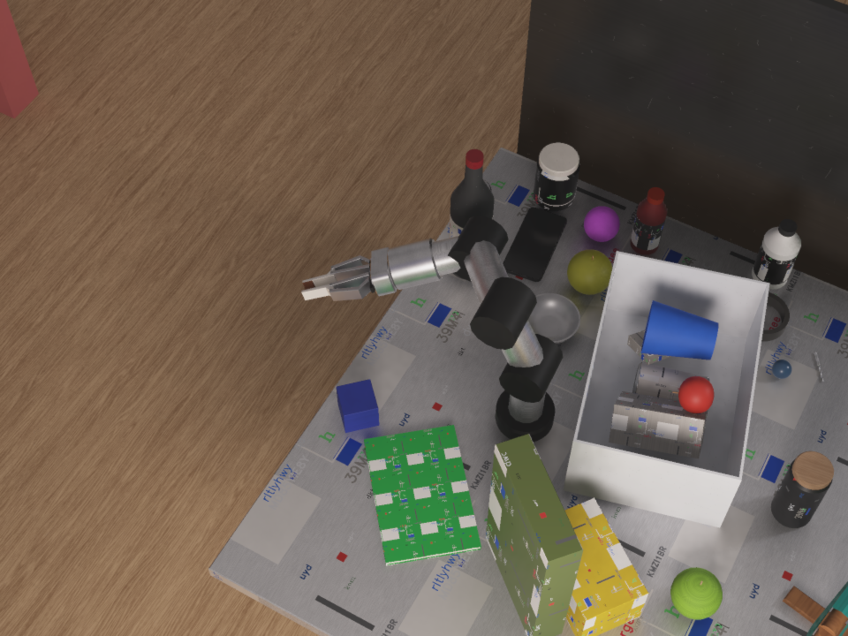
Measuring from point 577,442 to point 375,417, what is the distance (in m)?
0.367

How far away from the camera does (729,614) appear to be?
2.022m

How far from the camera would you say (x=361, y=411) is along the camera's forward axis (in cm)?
215.5

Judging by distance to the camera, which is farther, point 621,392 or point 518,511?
point 621,392

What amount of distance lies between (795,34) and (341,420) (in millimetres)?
994

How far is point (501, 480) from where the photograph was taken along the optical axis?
186.0cm

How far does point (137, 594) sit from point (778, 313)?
4.697 ft

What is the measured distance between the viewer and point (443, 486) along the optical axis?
6.994 ft

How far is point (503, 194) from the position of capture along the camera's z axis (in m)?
2.491

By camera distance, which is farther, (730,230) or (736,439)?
(730,230)

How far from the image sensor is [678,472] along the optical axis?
1992 millimetres

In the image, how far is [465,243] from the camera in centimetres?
212.8

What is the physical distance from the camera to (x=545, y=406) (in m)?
2.189

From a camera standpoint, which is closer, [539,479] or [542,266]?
[539,479]

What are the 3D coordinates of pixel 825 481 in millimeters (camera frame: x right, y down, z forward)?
(614, 251, 1981)

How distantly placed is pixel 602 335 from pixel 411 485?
45.5 cm

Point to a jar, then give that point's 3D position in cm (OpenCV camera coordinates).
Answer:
[556,177], at (24.5, -26.0, 238.6)

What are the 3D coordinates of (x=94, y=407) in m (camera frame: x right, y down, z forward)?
(-0.759, 0.206, 2.978)
